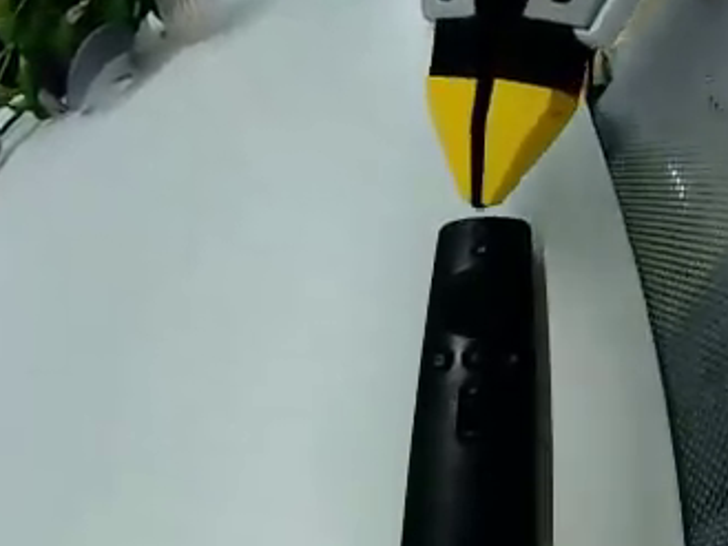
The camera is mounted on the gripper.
Question: Which is farther out, the point at (377, 273) or the point at (383, 401)?
Answer: The point at (377, 273) is further.

Question: What distance separates the point at (156, 281) from the camera (centimetres)? Round it.
Answer: 22 centimeters, roughly.

Question: Which is closer to where the photo was taken from, the point at (202, 359) or the point at (468, 71)?
Answer: Looks like the point at (468, 71).

Question: Relative to the point at (87, 456), how far back does the point at (284, 226) sit (centimetres)? Round it.
Answer: Around 6 centimeters, I think.

Question: How far is it from the point at (383, 401) over to the point at (87, 456) (centimetres)? Round it.
Answer: My estimate is 13 centimeters.

